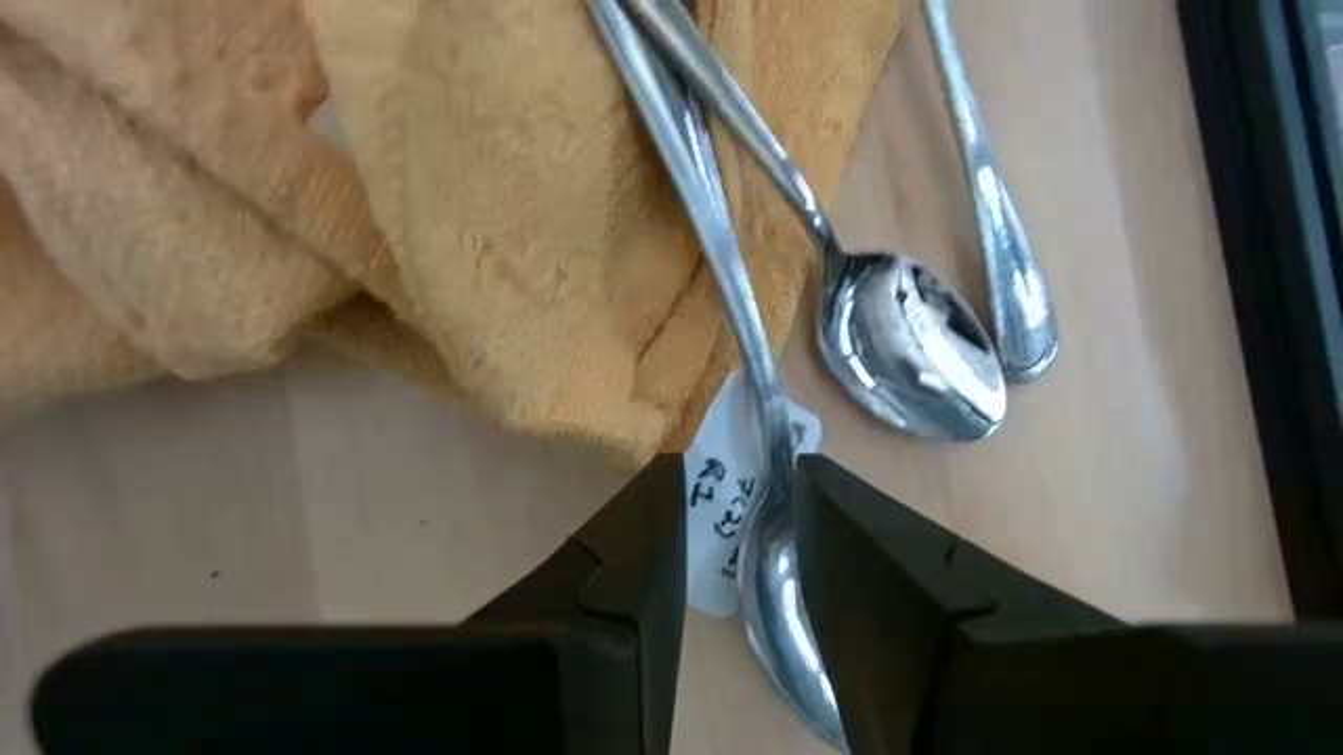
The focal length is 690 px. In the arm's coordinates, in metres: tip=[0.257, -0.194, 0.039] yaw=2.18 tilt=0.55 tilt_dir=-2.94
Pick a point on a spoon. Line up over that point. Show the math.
Spoon: pixel (779, 441)
Going straight down, the gripper lands at: (677, 490)
Error right in the image ≈ 0.022 m
Error up in the image ≈ 0.011 m
Image right, in the arm's axes = (cos(yaw), sin(yaw)) = (cos(2.18), sin(2.18)) = (-0.572, 0.820)
Image up, in the arm's axes = (-sin(yaw), cos(yaw)) = (-0.820, -0.572)
Move = error right · image right + error up · image up = 0.022 · (-0.572, 0.820) + 0.011 · (-0.820, -0.572) = (-0.022, 0.012) m
Goal = tip + move = (0.257, -0.194) + (-0.022, 0.012) = (0.235, -0.182) m
Distance to move = √((-0.022)² + 0.012²) = 0.025 m
Lined up before moving (within 0.02 m)? 0.025 ≥ 0.02, so no
